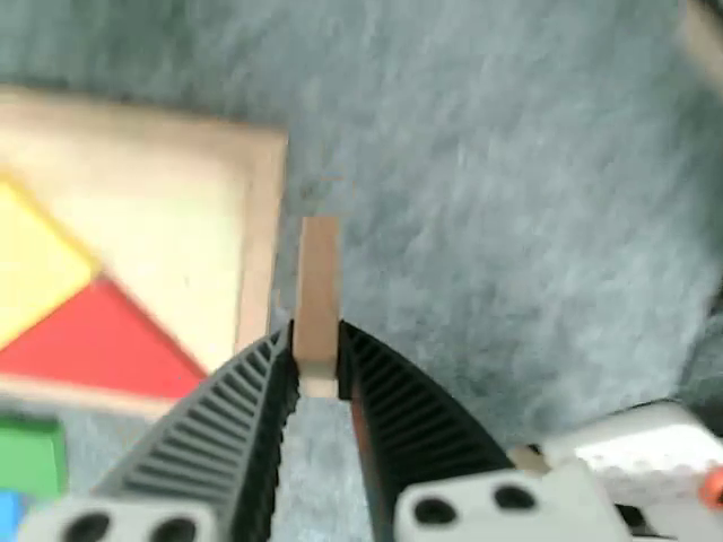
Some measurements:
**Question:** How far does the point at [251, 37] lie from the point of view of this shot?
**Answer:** 14.4 cm

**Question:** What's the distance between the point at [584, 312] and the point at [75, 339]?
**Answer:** 18.9 cm

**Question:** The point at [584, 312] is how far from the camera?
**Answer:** 19.2 cm

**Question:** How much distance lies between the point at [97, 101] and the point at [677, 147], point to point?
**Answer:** 17.9 cm

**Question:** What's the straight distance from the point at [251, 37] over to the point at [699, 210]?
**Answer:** 15.5 cm

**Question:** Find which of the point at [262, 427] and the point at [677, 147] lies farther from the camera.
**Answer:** the point at [677, 147]

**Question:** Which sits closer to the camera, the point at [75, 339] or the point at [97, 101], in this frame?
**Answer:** the point at [97, 101]

